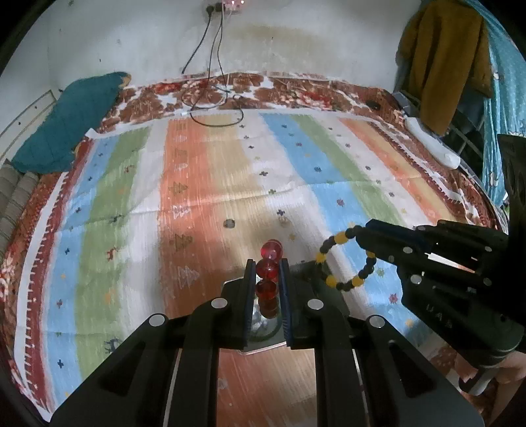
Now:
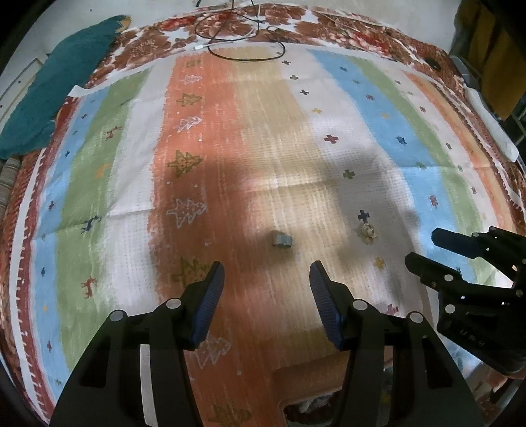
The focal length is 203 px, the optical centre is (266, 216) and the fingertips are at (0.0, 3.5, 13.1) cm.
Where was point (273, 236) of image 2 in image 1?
[225, 223]
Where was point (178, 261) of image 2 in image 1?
[173, 235]
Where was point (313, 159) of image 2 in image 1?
[251, 185]
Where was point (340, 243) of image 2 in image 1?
[265, 227]
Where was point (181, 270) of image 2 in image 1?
[175, 239]
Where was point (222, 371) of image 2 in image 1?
[193, 291]
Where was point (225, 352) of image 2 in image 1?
[196, 279]
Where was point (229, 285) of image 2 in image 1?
[201, 246]
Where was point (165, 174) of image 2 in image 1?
[167, 193]
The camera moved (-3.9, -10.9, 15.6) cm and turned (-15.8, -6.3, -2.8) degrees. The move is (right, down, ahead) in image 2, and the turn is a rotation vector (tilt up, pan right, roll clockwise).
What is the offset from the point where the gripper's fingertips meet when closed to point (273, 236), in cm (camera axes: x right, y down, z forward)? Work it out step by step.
In image 1: (225, 223)
Lens distortion: small
Without the rotation = (225, 223) rotated by (15.8, 6.3, 2.8) degrees = (248, 165)
Shift in y = 165 − 236 = -71 px
Pixels from centre = 165 − 216 = -51 px
Depth = (focal length × move down − pixels from centre × move ahead) / shift = (203 × (-10.9) − (-51) × 15.6) / (-71) = (-2212.7 − (-795.6)) / (-71) = -1417.1 / (-71) = 20.0 cm
Right of the camera = (x − centre x) × depth / focal length = (273 − 266) × 20.0 / 203 = 0.7 cm
Down from the camera = (y − centre y) × depth / focal length = (236 − 216) × 20.0 / 203 = 2.0 cm
Offset = (right, down, depth) − fingertips = (0.7, 2.0, 20.0) − (0.0, 3.5, 13.1) = (0.7, -1.5, 6.9) cm
Would the fingertips close on that exact spot? no
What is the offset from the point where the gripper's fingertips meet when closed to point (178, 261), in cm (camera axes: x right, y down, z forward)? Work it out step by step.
In image 1: (173, 235)
Lens distortion: small
Without the rotation = (173, 235) rotated by (15.8, 6.3, 2.8) degrees = (198, 175)
Shift in y = 175 − 261 = -86 px
Pixels from centre = 175 − 216 = -41 px
Depth = (focal length × move down − pixels from centre × move ahead) / shift = (203 × (-10.9) − (-41) × 15.6) / (-86) = (-2212.7 − (-639.6)) / (-86) = -1573.1 / (-86) = 18.3 cm
Right of the camera ≈ -8.7 cm
Down from the camera ≈ 4.4 cm
Offset = (right, down, depth) − fingertips = (-8.7, 4.4, 18.3) − (0.0, 3.5, 13.1) = (-8.7, 0.9, 5.2) cm
Would the fingertips close on that exact spot? no
